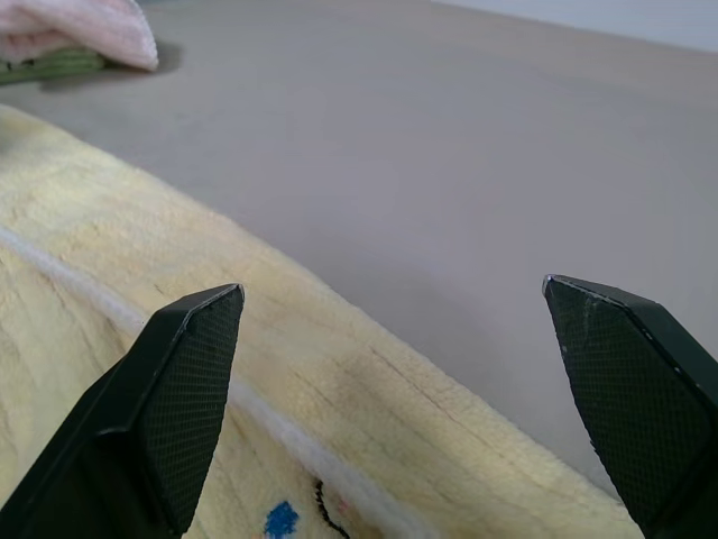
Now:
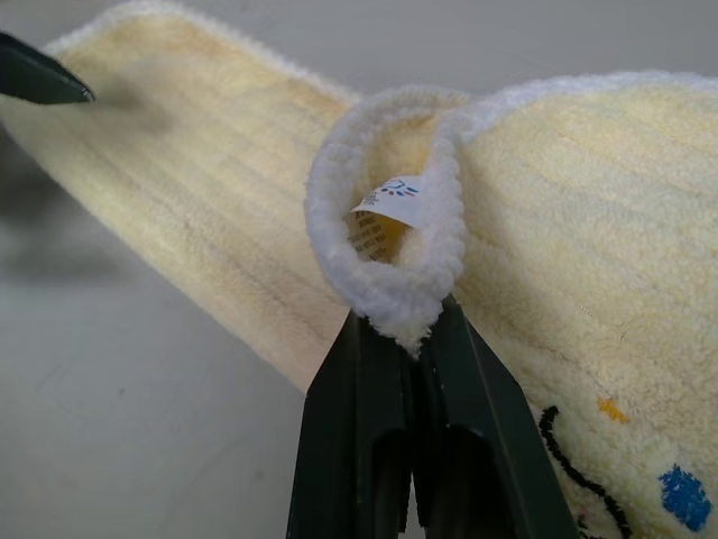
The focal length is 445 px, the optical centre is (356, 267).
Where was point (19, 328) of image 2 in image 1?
out of view
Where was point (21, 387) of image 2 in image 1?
out of view
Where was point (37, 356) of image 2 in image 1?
out of view
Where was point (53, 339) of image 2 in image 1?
out of view
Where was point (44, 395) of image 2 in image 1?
out of view
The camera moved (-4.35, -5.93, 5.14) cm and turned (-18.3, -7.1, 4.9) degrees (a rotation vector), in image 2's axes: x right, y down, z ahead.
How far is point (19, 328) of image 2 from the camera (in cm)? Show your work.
Match in image 1: out of view, so can't triangulate
Depth by eye: about 17.9 cm
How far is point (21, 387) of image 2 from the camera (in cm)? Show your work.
Match in image 1: out of view, so can't triangulate
Depth by eye: about 16.5 cm
